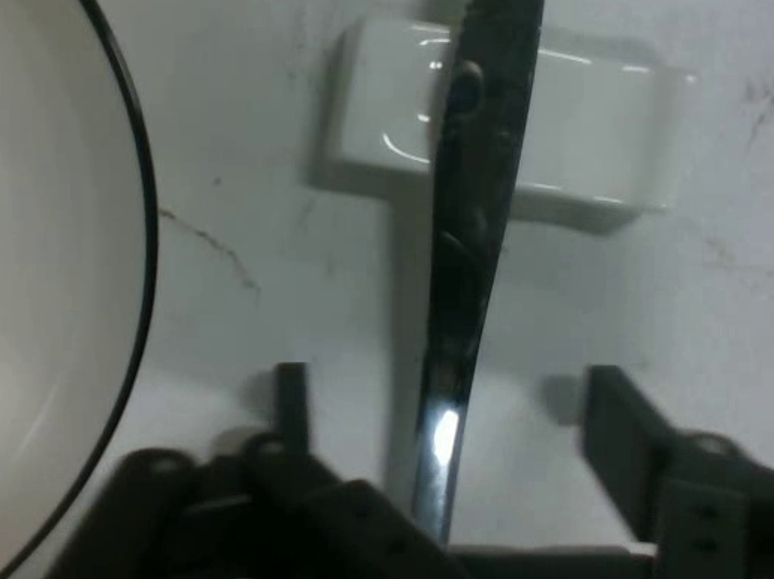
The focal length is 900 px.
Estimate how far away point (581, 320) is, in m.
0.206
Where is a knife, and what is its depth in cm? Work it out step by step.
Location: (496, 51)
Endpoints: (433, 201), (508, 214)
Size in the image = √((508 - 433)² + (214 - 201)²) = 76 px
Real size ≈ 1.6 cm
Depth = focal length · real size / size in the image = 900 · 1.6 / 76 = 18.9 cm
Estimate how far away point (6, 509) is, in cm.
19.3
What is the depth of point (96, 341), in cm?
19.5
